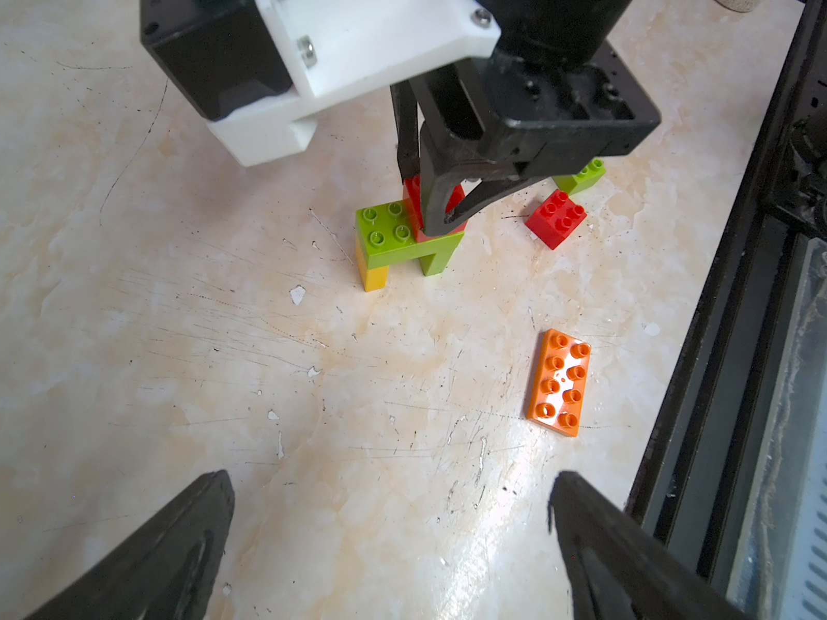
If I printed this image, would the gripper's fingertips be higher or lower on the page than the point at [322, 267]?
Lower
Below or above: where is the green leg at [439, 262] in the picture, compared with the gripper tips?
Above
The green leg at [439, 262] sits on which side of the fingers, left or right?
Right
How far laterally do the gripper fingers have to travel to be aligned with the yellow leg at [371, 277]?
0.3 in left
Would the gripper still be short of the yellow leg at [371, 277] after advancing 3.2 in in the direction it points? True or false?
True
